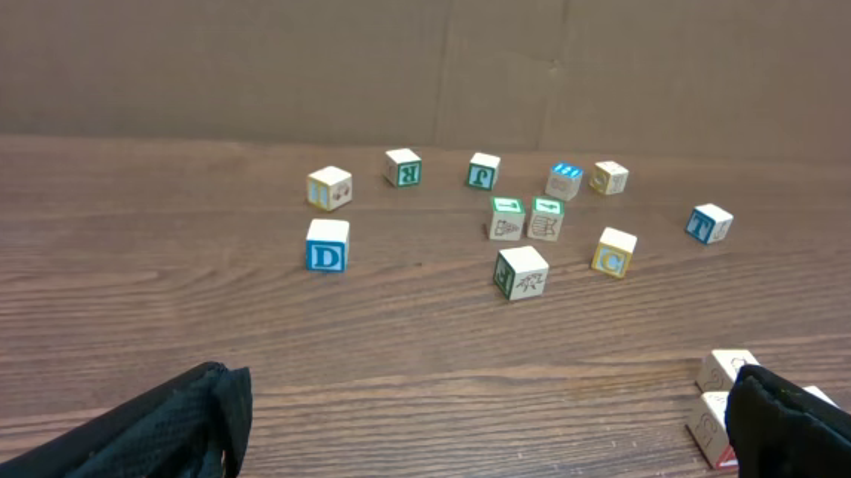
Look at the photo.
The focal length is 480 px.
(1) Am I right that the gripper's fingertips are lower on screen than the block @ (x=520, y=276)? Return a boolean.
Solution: true
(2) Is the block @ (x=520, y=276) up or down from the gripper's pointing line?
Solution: down
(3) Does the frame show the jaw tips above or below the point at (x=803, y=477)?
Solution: above
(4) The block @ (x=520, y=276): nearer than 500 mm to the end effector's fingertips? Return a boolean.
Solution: true
